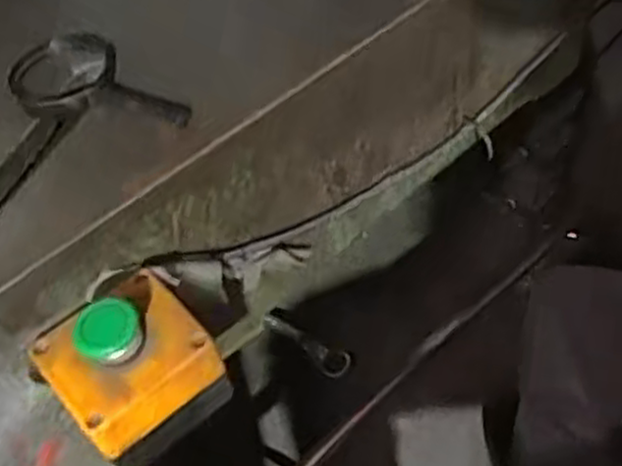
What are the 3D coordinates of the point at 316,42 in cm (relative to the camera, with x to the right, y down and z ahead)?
(0.5, -13.8, 54.9)

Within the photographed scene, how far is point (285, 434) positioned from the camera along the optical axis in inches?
44.75

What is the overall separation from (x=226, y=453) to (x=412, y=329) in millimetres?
327

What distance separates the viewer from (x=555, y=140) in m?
0.911

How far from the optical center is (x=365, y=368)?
1.172m

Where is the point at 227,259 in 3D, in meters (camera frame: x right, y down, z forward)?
(-0.054, 0.017, 0.521)

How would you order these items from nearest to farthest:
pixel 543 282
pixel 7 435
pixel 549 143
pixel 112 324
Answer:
pixel 112 324 → pixel 7 435 → pixel 543 282 → pixel 549 143

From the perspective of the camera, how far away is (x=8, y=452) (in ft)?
1.963

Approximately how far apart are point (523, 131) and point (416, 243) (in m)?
0.478

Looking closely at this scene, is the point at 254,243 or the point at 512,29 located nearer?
the point at 254,243

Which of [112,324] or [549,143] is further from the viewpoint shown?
[549,143]

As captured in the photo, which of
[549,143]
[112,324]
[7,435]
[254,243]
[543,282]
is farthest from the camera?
[549,143]

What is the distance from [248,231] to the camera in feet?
1.714

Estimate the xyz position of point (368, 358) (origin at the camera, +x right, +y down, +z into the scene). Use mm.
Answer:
(92, 192, 1177)

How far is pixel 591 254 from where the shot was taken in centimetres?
116.3

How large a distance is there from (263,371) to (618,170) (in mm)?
611

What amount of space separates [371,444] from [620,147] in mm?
549

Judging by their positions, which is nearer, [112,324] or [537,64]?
[112,324]

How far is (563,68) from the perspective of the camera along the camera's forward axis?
2.252ft

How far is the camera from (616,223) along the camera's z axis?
43.92 inches

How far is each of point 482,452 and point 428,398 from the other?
10.8 cm

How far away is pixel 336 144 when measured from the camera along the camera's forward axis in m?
0.550

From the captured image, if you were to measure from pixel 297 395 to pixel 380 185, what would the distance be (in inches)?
25.76
